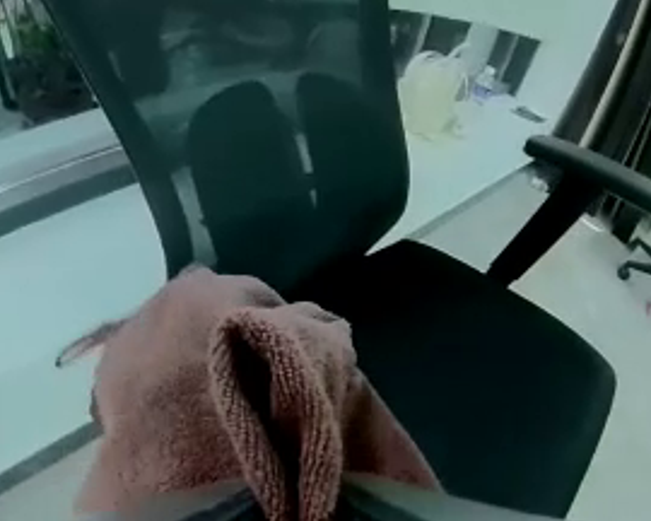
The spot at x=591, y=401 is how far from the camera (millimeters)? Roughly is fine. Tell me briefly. Estimated at 450 mm.
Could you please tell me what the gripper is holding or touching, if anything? A pinkish knitted cloth
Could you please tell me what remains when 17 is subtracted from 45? 28
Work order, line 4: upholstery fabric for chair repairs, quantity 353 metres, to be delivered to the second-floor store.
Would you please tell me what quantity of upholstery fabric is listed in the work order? The work order lists 353 metres of upholstery fabric.
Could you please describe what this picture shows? A pinkish knitted cloth or garment is held up in front of a black office chair with a mesh back, in a bright room with a white ledge and a pale floor.
